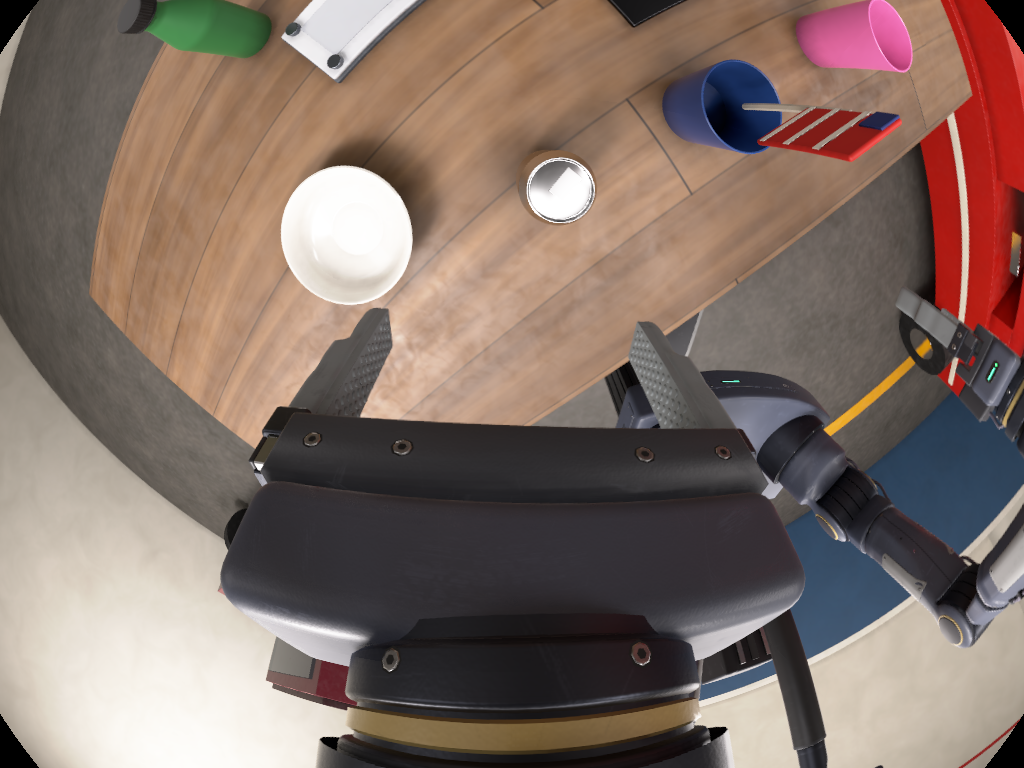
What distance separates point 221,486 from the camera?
7.040 feet

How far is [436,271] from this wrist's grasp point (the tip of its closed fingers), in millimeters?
275

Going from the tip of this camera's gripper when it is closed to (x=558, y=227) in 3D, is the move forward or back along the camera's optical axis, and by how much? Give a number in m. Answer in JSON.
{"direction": "forward", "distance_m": 0.210}

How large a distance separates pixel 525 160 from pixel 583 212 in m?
0.086

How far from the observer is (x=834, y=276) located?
1.233 metres

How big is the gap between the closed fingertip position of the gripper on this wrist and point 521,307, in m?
0.276

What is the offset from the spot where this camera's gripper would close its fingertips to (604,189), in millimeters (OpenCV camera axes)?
(98, -184, 183)

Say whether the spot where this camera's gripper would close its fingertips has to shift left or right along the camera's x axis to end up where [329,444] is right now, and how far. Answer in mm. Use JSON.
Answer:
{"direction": "left", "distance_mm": 39}

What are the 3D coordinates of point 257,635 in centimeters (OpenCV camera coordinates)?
(-252.4, 249.5, 241.0)

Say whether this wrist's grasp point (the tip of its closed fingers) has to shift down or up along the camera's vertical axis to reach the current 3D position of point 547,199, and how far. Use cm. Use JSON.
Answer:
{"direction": "up", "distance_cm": 11.4}

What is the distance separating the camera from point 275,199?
0.332 meters

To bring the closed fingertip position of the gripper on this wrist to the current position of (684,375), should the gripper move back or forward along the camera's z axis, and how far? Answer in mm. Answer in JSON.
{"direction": "back", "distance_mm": 40}

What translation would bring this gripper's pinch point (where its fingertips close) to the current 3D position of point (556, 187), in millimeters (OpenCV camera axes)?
(32, -122, 81)

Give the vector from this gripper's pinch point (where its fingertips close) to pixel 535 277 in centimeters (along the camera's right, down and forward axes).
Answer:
(2.6, -9.8, 24.5)

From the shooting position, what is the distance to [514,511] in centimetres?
6.0

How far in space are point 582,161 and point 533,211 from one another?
0.055 meters

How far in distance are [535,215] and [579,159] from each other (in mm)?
57

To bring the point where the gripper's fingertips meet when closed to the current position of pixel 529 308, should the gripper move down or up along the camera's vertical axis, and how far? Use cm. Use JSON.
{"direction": "up", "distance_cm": 6.7}

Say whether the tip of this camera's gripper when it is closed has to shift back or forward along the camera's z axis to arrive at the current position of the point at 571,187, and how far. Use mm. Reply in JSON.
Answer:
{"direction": "forward", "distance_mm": 81}

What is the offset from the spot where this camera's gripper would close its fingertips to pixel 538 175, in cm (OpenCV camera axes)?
(1.9, -12.9, 7.7)
